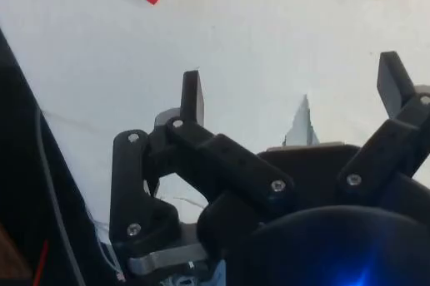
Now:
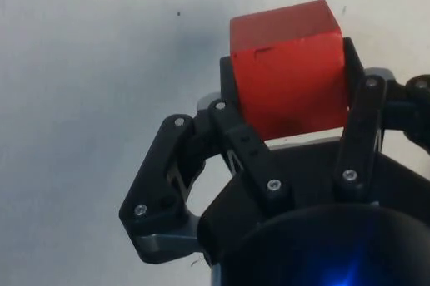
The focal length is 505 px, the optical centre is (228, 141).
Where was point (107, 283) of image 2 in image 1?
[143, 93]
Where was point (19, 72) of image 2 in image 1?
out of view
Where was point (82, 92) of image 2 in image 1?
out of view
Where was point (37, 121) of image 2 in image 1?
out of view
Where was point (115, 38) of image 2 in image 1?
out of view
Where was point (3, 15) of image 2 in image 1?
out of view
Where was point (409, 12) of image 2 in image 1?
out of view
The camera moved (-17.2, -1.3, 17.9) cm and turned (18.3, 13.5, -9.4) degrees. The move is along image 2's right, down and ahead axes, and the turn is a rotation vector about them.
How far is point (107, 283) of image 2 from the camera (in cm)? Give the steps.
Match in image 1: (143, 93)
Lens distortion: small
With the camera's turn undone = (143, 93) rotated by (-18.3, -13.5, 9.4) degrees = (6, 234)
Parallax in x = 6 - 107 = -101 px
Pixels from centre = 6 - 228 = -222 px
Depth = (focal length · move right - pixels from centre · move ahead) / parallax = (505 · (-17.2) - (-222) · 17.9) / (-101) = (-8686 - (-3973.8)) / (-101) = -4712.2 / (-101) = 46.7 cm
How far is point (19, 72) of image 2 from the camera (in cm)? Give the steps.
Match in image 1: out of view, so can't triangulate
Estimated depth ≈ 36.2 cm
